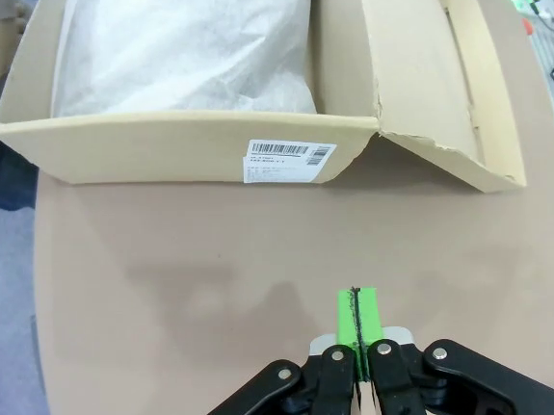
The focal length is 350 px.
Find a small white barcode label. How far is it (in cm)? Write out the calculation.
Pixel: (289, 161)
Opposite edges: (243, 161), (326, 161)
Size in pixels = 326 - 243 = 83 px
Actual size ≈ 5.2 cm
Distance = focal length × actual size / size in pixels = 350 × 5.2 / 83 = 21.9 cm
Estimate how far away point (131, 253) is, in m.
0.25
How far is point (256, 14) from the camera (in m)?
0.21
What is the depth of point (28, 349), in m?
0.94
